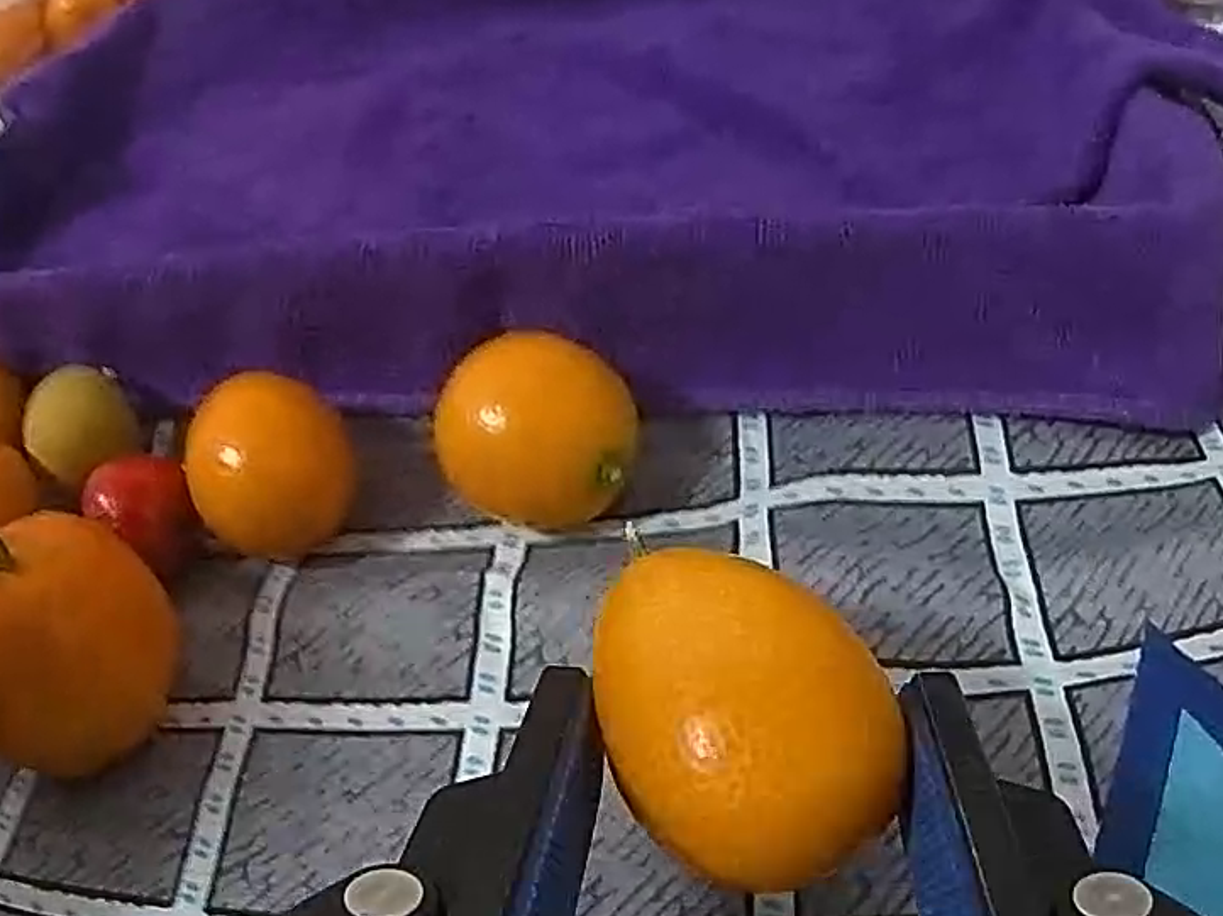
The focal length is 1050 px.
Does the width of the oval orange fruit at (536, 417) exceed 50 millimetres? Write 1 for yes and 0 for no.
0
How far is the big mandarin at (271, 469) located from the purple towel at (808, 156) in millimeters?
147 millimetres.
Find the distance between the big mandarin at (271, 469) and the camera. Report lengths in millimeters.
162 millimetres.
